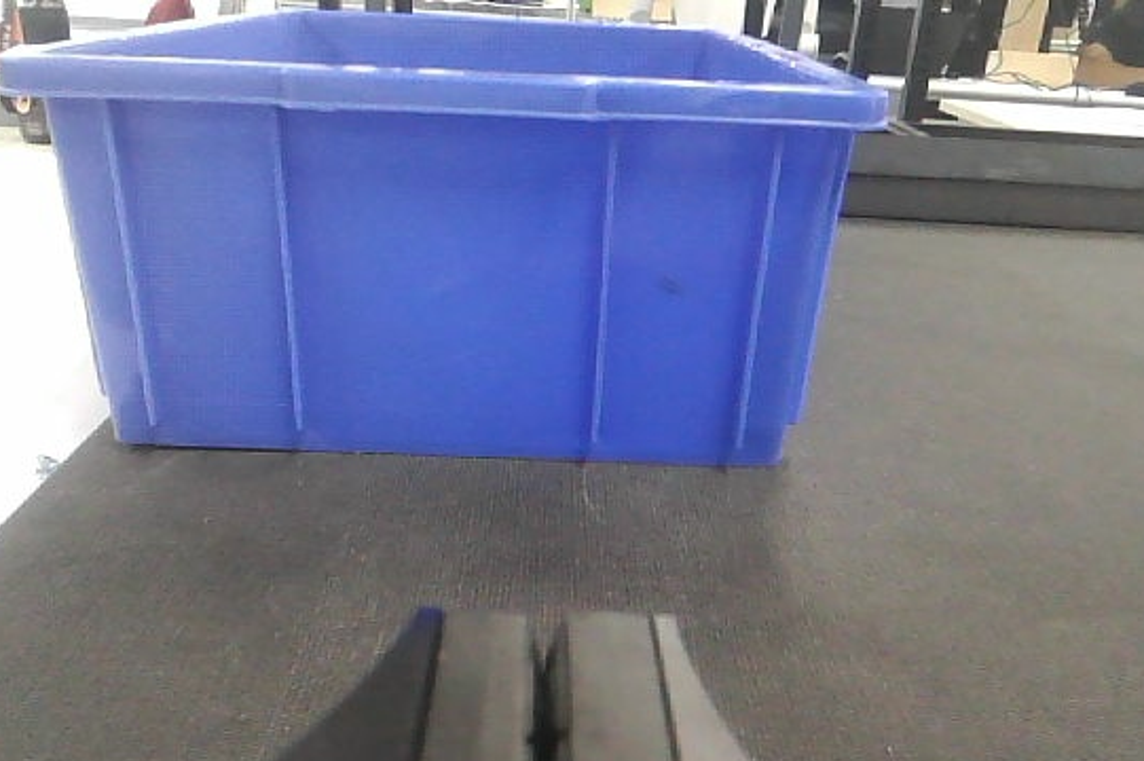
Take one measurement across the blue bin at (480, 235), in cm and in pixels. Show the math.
Real size ≈ 32.2 cm
Edges: (69, 221), (832, 247)
Size in pixels = √((832 − 69)² + (247 − 221)²) = 763 px
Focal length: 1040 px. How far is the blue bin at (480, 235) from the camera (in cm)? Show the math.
Depth = focal length × real size ÷ size in pixels = 1040 × 32.2 ÷ 763 = 43.9 cm
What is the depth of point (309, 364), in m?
0.47
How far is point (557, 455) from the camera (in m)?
0.49
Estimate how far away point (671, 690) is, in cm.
10.8
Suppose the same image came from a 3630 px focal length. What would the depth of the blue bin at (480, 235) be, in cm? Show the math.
Depth = focal length × real size ÷ size in pixels = 3630 × 32.2 ÷ 763 = 153.2 cm
